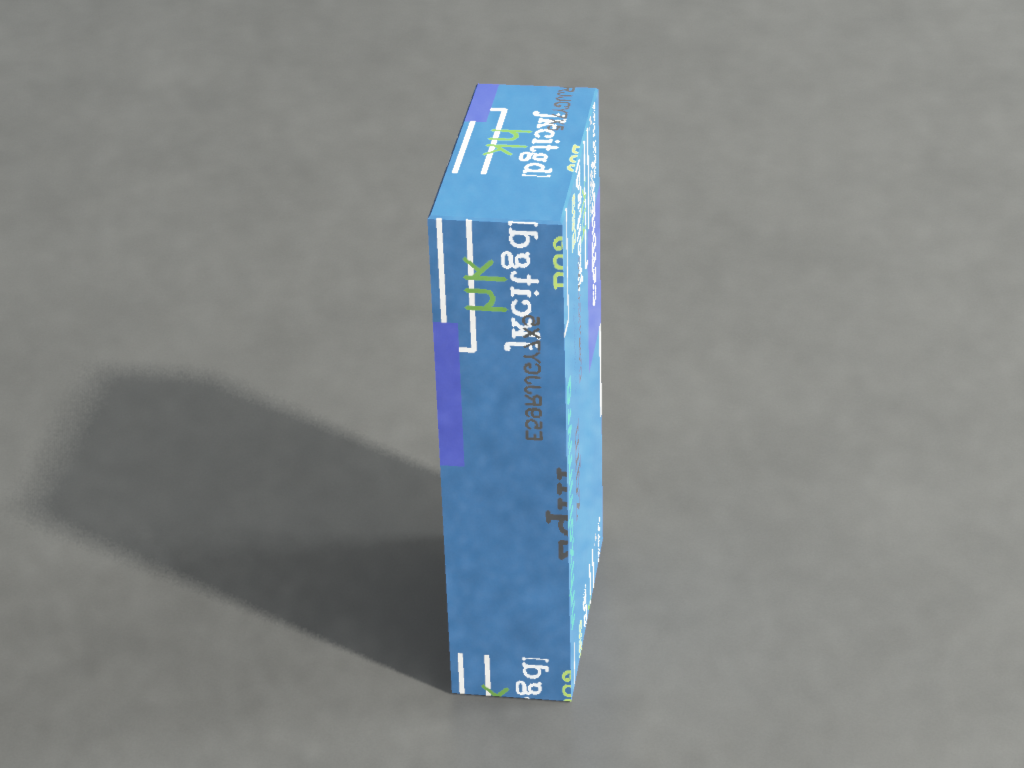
Tell me how much more distant the point at 428,517 is than the point at 580,290. Report lengths in mm. Tell me briefly. It's 128 millimetres farther away.
Say which is more distant from the camera: the point at 509,512 or the point at 964,326. Tell me briefly. It would be the point at 964,326.
Say how far the point at 428,517 is from the box located at 519,386. Report lengths in mm. Tell me briefly. Estimated: 163 millimetres.
Please report the distance between the lens and the box located at 519,386. Report lengths in mm. Tell me briefly. 734 millimetres.
is the point at 542,653 closer than 1000 millimetres to the camera
(Y/N) Y.
